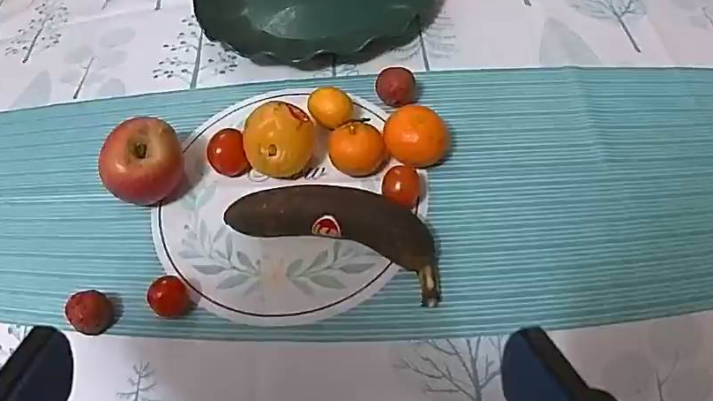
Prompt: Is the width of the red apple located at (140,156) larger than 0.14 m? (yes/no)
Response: no

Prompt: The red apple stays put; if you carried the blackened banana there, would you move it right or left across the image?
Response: left

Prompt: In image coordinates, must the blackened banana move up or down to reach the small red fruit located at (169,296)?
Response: down

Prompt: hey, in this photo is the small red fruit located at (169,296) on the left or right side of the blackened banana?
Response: left

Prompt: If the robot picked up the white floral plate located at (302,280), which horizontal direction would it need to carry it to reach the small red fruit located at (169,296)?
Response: left

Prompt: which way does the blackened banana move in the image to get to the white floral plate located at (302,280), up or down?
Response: down

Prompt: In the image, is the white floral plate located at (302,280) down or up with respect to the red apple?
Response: down

